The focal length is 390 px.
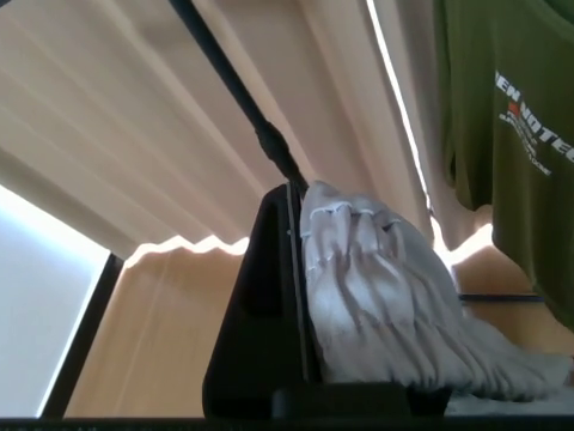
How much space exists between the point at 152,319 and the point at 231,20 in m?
1.284

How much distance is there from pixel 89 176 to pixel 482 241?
1.245 meters

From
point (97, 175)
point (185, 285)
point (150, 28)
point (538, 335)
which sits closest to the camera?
point (150, 28)

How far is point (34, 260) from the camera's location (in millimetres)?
1417

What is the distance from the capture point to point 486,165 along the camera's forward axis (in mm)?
674

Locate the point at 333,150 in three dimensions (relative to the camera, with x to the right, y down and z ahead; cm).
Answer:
(10.7, -15.2, 91.0)

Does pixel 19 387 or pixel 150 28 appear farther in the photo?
pixel 19 387

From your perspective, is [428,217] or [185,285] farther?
[185,285]

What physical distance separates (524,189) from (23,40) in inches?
38.25

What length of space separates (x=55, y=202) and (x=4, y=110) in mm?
473

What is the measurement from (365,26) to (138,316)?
146.2cm

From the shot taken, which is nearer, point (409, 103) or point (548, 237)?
point (548, 237)

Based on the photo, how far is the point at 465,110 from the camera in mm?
598

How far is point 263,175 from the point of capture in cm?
104.6

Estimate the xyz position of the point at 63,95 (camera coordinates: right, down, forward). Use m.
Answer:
(-0.543, -0.294, 0.927)

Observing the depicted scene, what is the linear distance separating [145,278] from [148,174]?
70.6 cm

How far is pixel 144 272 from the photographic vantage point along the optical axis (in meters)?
1.740

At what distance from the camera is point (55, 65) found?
2.760 feet

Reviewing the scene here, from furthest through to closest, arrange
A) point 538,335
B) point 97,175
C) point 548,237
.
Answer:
1. point 97,175
2. point 538,335
3. point 548,237

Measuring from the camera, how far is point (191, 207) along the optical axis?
4.355ft

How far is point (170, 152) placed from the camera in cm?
105.5

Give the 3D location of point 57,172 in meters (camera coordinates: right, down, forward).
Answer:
(-0.783, -0.146, 1.302)

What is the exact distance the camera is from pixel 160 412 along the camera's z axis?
1361 mm
